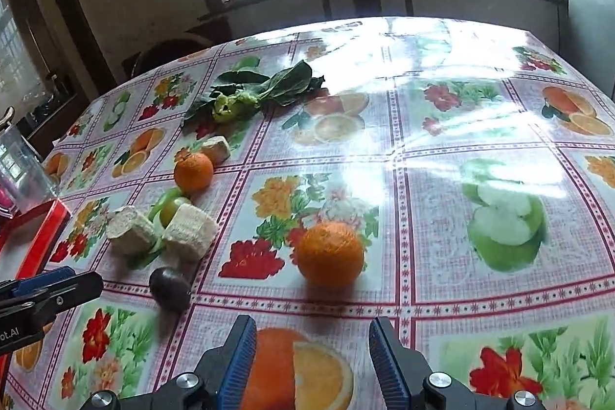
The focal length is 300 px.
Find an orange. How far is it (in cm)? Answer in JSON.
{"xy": [328, 254], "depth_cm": 14.0}
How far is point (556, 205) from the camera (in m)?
0.13
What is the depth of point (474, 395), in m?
0.07
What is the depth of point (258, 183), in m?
0.23
